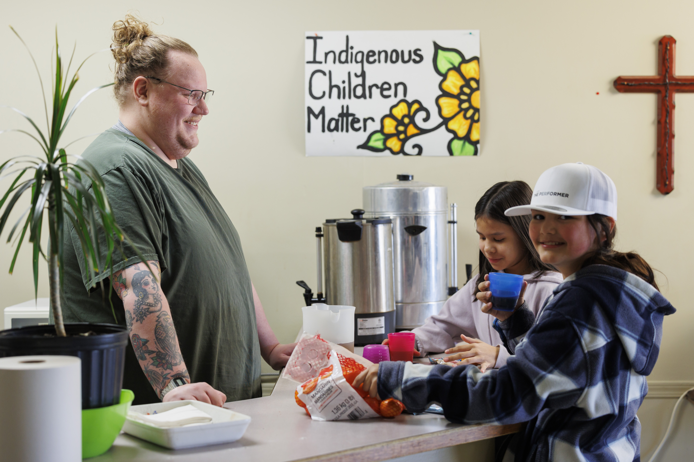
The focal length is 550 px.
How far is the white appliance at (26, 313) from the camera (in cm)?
207.8
